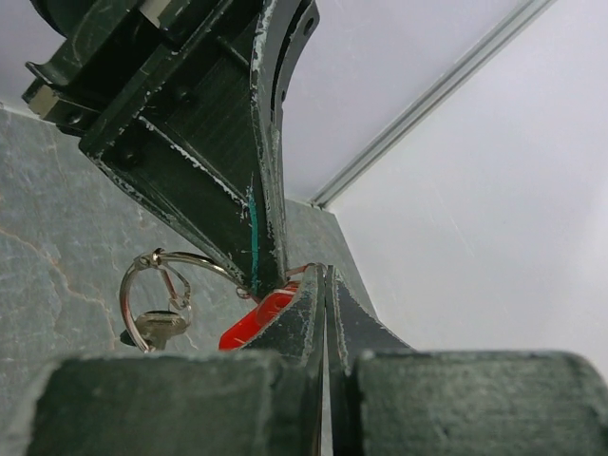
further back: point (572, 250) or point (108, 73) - point (572, 250)
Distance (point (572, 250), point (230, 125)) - 25.6 inches
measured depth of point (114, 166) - 5.9 inches
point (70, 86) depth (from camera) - 5.2 inches
